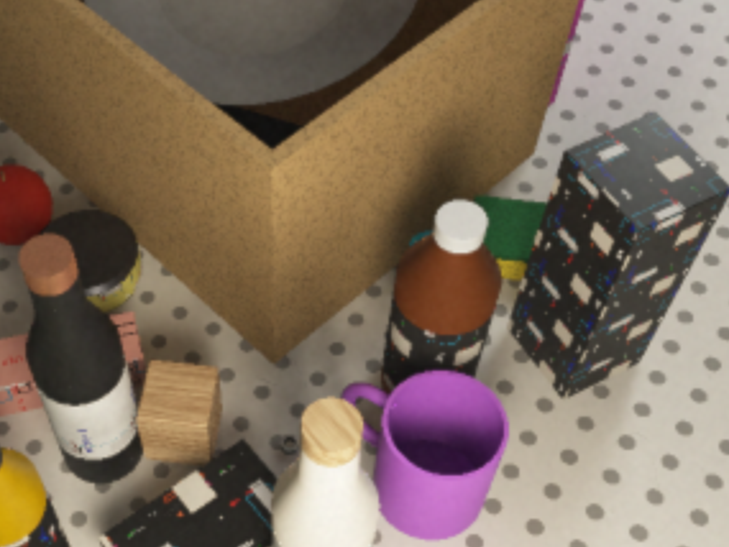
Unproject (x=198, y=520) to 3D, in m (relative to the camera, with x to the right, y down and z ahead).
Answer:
(-0.108, 0.161, 0.696)

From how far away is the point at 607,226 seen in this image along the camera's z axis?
2.236ft

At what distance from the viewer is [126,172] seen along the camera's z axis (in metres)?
0.805

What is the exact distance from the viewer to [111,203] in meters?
0.867

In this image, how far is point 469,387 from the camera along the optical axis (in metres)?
0.715

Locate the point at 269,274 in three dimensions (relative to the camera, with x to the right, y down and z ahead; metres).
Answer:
(-0.063, 0.001, 0.727)

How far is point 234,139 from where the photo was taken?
652mm

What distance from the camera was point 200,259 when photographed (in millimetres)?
799

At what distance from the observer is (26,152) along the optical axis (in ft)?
3.042

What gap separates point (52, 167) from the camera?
3.014ft

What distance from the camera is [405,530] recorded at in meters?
0.740
